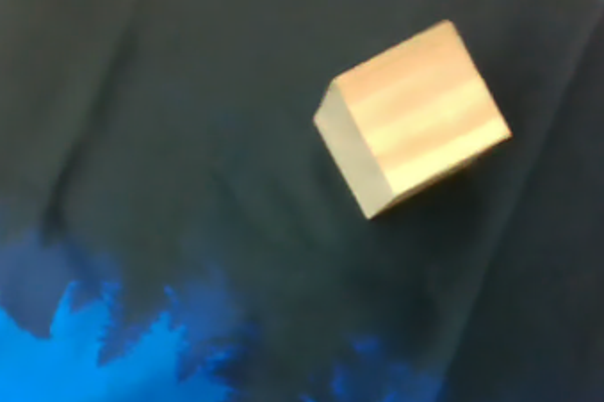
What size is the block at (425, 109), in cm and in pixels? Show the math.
Physical span ≈ 8.1 cm
Opposite edges: (333, 158), (482, 79)
Apparent span = √((482 - 333)² + (158 - 79)²) = 169 px
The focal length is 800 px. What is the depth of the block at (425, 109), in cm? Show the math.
Depth = focal length · physical span / apparent span = 800 · 8.1 / 169 = 38.3 cm
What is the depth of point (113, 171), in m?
0.402
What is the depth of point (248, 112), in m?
0.412
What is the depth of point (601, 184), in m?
0.430
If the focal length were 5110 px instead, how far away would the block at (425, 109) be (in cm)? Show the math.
Depth = focal length · physical span / apparent span = 5110 · 8.1 / 169 = 244.9 cm
